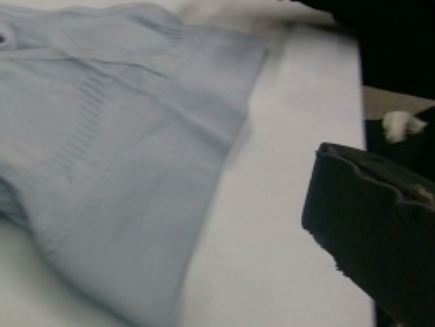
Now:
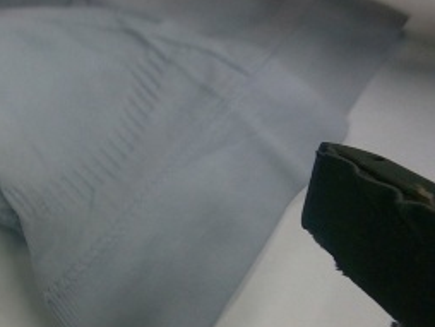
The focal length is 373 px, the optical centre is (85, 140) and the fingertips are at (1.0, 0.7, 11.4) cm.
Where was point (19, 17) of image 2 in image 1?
out of view
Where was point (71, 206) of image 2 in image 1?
[54, 179]
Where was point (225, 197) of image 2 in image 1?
[173, 165]
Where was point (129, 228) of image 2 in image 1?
[105, 190]
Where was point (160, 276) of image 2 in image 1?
[138, 224]
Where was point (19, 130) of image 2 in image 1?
out of view
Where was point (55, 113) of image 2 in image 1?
[24, 121]
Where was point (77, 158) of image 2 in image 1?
[50, 149]
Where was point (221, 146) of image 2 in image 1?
[160, 128]
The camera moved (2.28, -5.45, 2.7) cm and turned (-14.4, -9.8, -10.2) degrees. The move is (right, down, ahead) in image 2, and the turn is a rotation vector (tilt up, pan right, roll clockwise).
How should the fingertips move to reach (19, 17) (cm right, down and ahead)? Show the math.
Match in image 1: out of view, so can't triangulate
Estimated depth ≈ 20.1 cm
Right of the camera = (x − centre x) × depth ÷ focal length = (19 − 85) × 20.1 ÷ 373 = -3.6 cm
Down from the camera = (y − centre y) × depth ÷ focal length = (17 − 140) × 20.1 ÷ 373 = -6.6 cm
From the fingertips = (right, down, depth) − fingertips = (-3.6, -6.6, 20.1) − (1.0, 0.7, 11.4) = (-4.6, -7.3, 8.7) cm
Would the fingertips close on that exact spot? no
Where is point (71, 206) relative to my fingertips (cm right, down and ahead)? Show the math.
Match in image 1: (54, 179)
Lens distortion: small
Corrected for the turn = (54, 179) rotated by (14.4, 9.8, 10.2) degrees = (120, 85)
Parallax in y = 85 − 206 = -121 px
Pixels from centre = 85 − 140 = -55 px
Depth = (focal length × move down − pixels from centre × move ahead) ÷ parallax = (373 × (-5.45) − (-55) × 2.7) ÷ (-121) = (-2032.85 − (-148.5)) ÷ (-121) = -1884.35 ÷ (-121) = 15.6 cm
Right of the camera = (x − centre x) × depth ÷ focal length = (71 − 85) × 15.6 ÷ 373 = -0.6 cm
Down from the camera = (y − centre y) × depth ÷ focal length = (206 − 140) × 15.6 ÷ 373 = 2.8 cm
From the fingertips = (right, down, depth) − fingertips = (-0.6, 2.8, 15.6) − (1.0, 0.7, 11.4) = (-1.6, 2.1, 4.2) cm
Would the fingertips close on that exact spot? no
